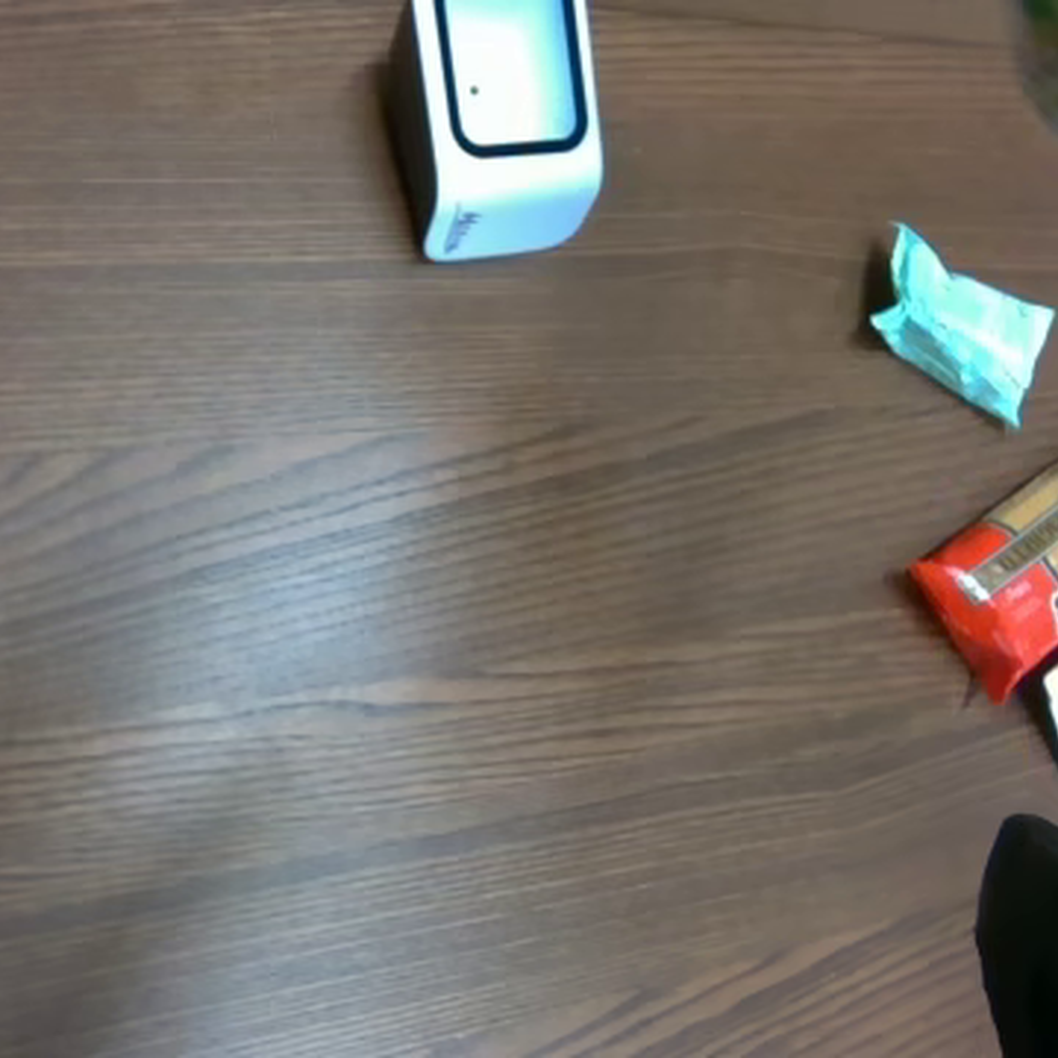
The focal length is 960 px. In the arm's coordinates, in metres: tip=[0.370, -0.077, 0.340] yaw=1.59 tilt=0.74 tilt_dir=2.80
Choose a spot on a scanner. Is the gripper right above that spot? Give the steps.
Scanner: pixel (504, 124)
Where the gripper would land: (209, 776)
Error right in the image ≈ 0.108 m
Error up in the image ≈ 0.300 m
Image right, in the arm's axes = (cos(yaw), sin(yaw)) = (cos(1.59), sin(1.59)) = (-0.019, 1.000)
Image up, in the arm's axes = (-sin(yaw), cos(yaw)) = (-1.000, -0.019)
Move = error right * image right + error up * image up = 0.108 * (-0.019, 1.000) + 0.300 * (-1.000, -0.019) = (-0.302, 0.102) m
Goal = tip + move = (0.370, -0.077) + (-0.302, 0.102) = (0.068, 0.025) m
Length of the move = sqrt((-0.302)^2 + 0.102^2) = 0.319 m
Lined up (within 0.02 m)? 0.319 >= 0.02, so no
